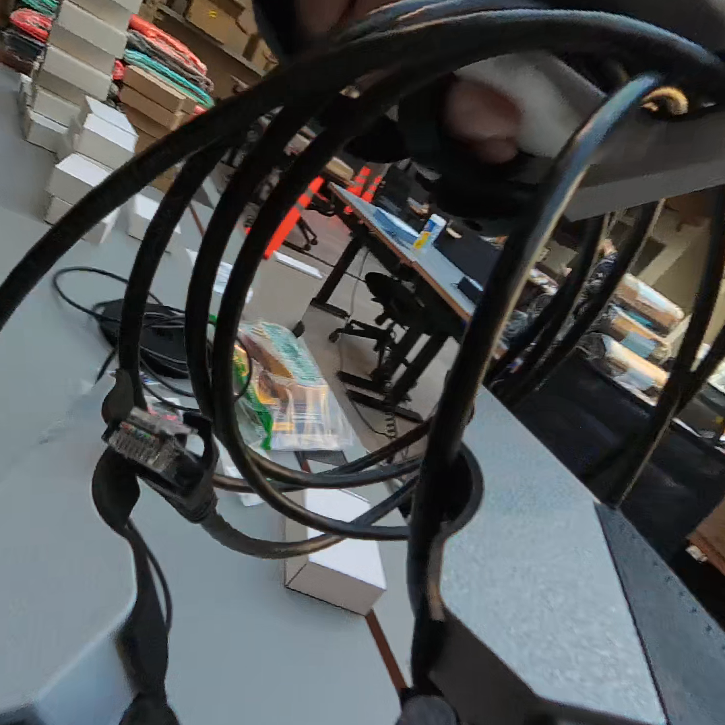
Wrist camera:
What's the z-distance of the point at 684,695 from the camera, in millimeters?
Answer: Close to 63 millimeters.
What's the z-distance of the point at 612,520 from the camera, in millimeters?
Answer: Close to 89 millimeters.
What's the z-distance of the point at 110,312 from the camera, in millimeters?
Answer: Close to 816 millimeters.
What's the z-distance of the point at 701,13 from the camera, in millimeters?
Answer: Close to 140 millimeters.
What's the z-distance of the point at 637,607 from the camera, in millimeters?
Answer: Close to 74 millimeters.
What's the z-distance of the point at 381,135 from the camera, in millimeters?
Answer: Close to 192 millimeters.
